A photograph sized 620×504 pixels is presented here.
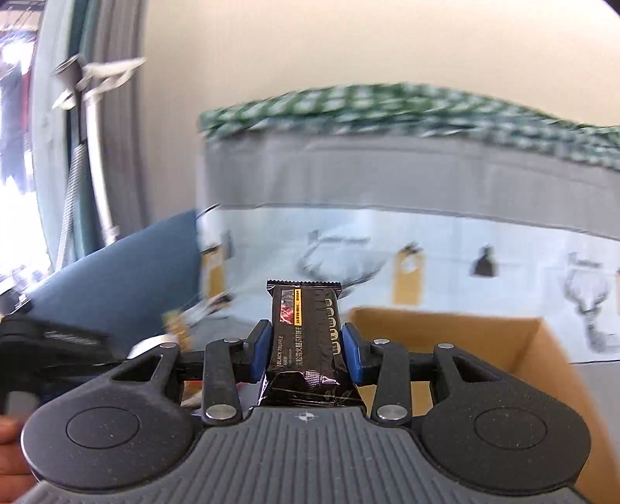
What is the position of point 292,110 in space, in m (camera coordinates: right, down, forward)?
(-0.030, -0.329, 0.583)

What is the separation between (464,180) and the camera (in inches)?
21.40

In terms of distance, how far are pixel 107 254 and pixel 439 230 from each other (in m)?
0.65

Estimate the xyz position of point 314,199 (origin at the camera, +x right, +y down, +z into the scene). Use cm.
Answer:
(1.8, -13.3, 63.6)

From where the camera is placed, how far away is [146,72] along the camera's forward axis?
817mm

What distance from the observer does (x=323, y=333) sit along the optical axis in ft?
0.40

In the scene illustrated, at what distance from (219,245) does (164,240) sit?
123 millimetres

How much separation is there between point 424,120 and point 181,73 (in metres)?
0.82

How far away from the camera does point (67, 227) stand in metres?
0.62

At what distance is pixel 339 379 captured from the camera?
10.2 cm

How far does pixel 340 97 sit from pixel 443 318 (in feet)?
1.82

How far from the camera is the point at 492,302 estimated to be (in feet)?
1.69

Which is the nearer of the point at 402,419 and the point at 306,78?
the point at 402,419

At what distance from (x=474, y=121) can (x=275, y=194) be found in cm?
49.2

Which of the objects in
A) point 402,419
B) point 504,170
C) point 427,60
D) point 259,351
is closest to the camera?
point 402,419

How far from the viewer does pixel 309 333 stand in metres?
0.12

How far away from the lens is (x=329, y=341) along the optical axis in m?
0.12

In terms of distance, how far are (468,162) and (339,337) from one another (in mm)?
590

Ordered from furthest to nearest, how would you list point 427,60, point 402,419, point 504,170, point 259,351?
point 427,60, point 504,170, point 259,351, point 402,419

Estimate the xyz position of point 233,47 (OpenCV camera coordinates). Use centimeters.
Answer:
(-23.4, -68.5, 73.3)

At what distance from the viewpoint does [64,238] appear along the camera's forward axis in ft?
2.03

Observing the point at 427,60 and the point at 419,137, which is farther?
the point at 427,60

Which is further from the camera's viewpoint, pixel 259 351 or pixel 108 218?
pixel 108 218
